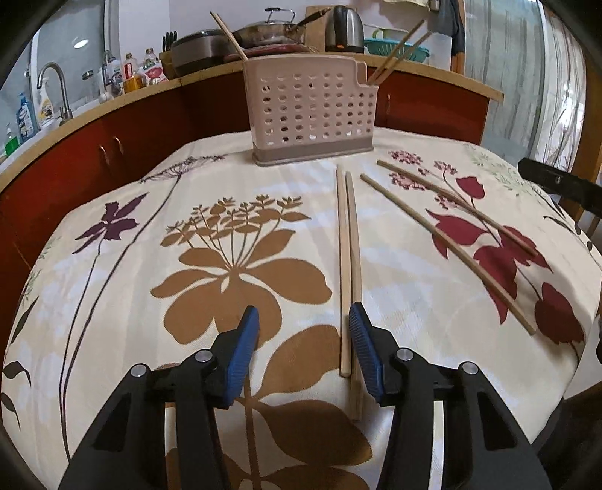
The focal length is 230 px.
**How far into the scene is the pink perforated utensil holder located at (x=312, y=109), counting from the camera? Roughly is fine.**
251 mm

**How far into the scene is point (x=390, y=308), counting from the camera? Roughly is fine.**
137 mm

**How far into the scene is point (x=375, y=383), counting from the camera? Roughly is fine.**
64 mm

